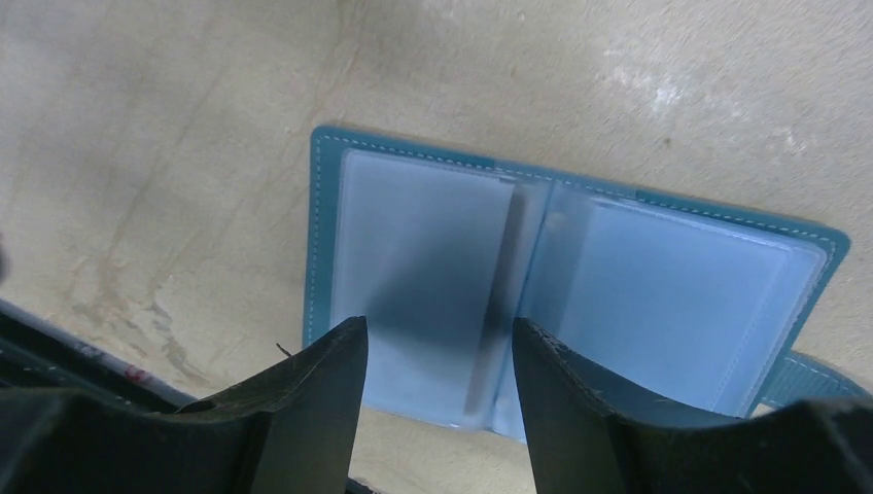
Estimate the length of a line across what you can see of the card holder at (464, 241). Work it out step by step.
Physical span ≈ 15.5 cm
Edge pixels: (309, 260), (785, 355)
Apparent span = √((785 - 309)² + (355 - 260)²) = 485 px
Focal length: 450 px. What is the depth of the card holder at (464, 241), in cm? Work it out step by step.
Distance from the camera = focal length × physical span / apparent span = 450 × 15.5 / 485 = 14.4 cm
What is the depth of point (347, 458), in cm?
11.3
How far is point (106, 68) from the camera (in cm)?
14.9
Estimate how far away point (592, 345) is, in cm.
14.3
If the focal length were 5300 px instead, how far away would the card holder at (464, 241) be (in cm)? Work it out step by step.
Distance from the camera = focal length × physical span / apparent span = 5300 × 15.5 / 485 = 169.4 cm
